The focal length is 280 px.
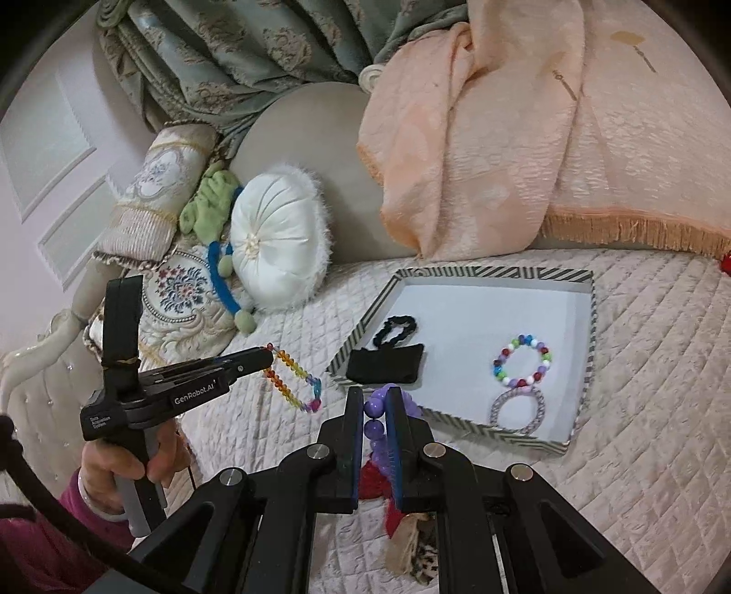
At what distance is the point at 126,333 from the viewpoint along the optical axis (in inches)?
5.41

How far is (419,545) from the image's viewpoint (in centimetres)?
18.3

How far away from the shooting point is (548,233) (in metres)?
0.36

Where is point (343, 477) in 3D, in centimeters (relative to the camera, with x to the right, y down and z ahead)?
(-0.7, 4.3, 7.2)

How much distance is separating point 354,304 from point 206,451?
0.45 m

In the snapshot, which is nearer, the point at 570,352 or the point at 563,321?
the point at 570,352

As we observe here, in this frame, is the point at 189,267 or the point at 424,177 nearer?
the point at 424,177

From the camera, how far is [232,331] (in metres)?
0.79

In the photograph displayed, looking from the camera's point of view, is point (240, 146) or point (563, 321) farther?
point (240, 146)

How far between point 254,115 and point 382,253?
616 millimetres

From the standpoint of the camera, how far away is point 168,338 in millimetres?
681

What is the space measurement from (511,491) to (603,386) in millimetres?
257

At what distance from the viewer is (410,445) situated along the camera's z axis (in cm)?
8.3

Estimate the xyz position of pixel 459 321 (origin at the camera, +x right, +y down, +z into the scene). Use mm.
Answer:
(129, -4, 383)

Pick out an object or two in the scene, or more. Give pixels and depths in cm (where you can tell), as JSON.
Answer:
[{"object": "red bow", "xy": [379, 485], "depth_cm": 25.3}, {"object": "purple bead bracelet", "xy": [376, 427]}]

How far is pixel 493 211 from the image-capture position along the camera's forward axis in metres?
0.39

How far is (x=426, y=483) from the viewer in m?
0.07

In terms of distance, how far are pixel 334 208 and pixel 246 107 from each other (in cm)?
47.1
